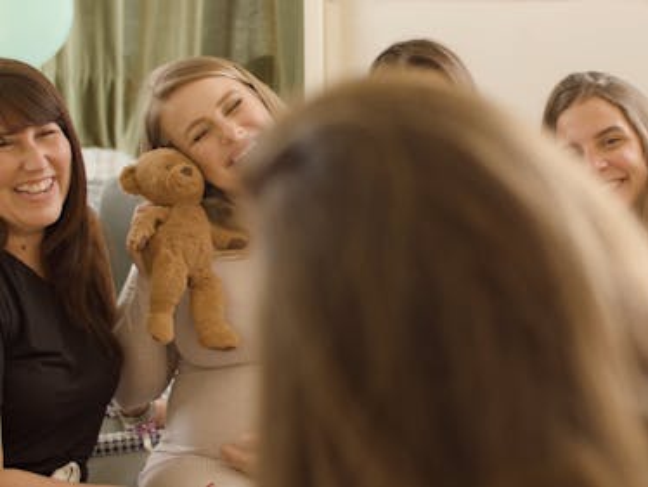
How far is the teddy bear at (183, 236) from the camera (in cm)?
178.7
